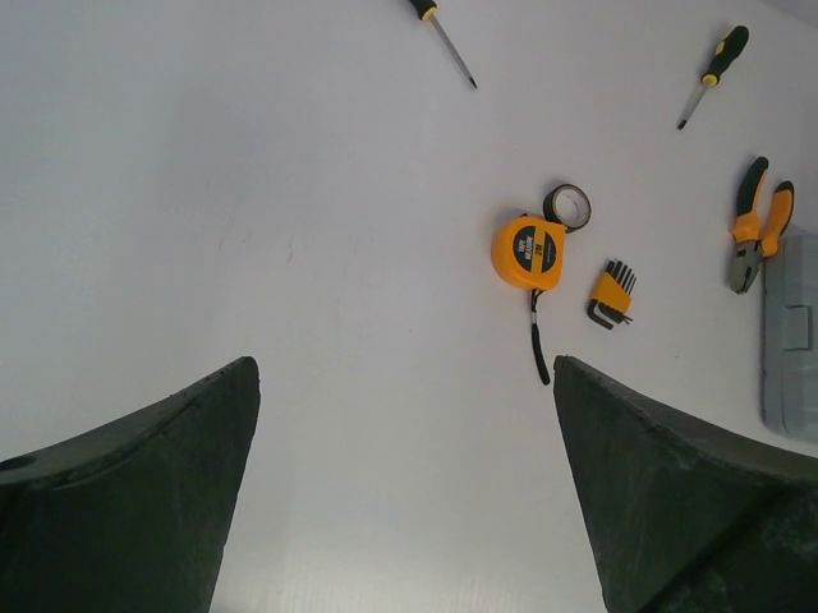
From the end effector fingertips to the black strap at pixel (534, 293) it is 28.8cm.
